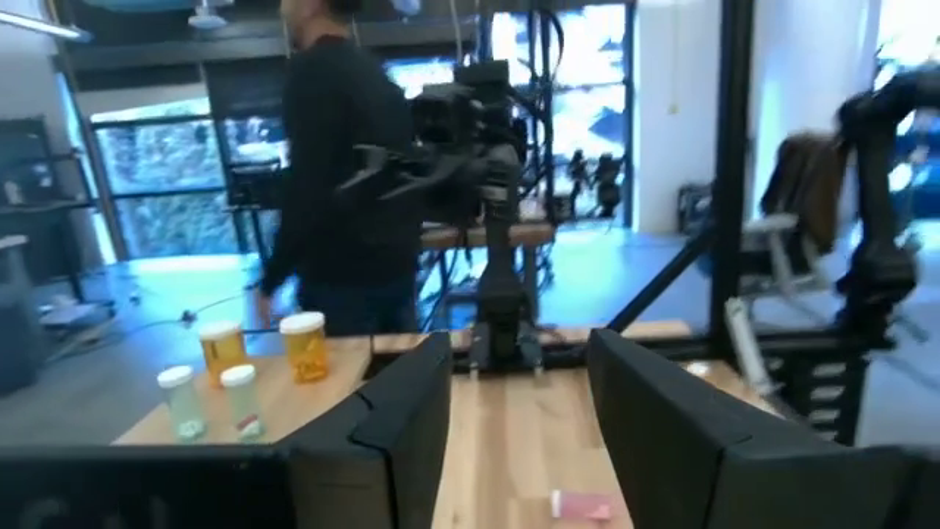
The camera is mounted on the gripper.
- I need the width of the small orange bottle at (301, 325).
Options: 7 cm | 4 cm
- 4 cm
- How big is the small orange bottle at (301, 325) along its longest side?
Options: 7 cm | 12 cm | 4 cm | 3 cm
- 7 cm
